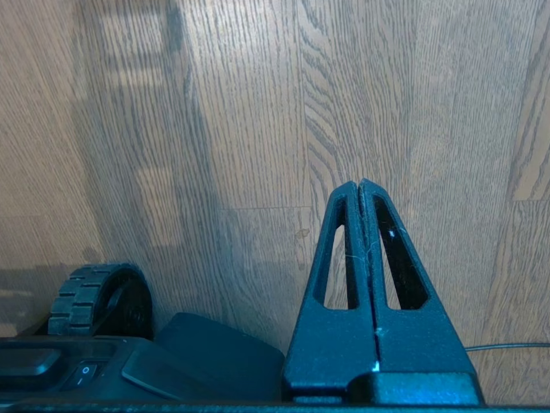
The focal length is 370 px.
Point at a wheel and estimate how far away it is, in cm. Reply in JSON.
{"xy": [101, 306], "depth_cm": 44.6}
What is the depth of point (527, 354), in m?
0.575
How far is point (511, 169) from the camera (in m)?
0.452
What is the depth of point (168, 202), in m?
0.497
